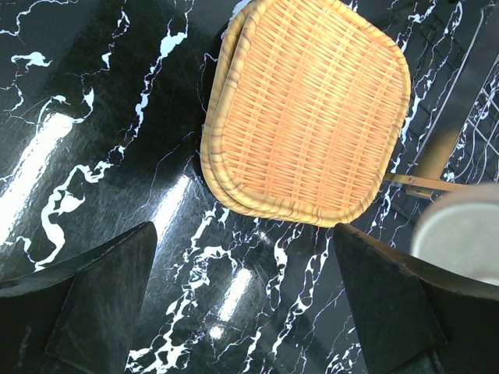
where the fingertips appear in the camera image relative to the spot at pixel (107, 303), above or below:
above
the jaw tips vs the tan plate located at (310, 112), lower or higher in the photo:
lower
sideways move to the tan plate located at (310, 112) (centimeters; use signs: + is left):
-6.0
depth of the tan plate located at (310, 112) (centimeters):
29.8
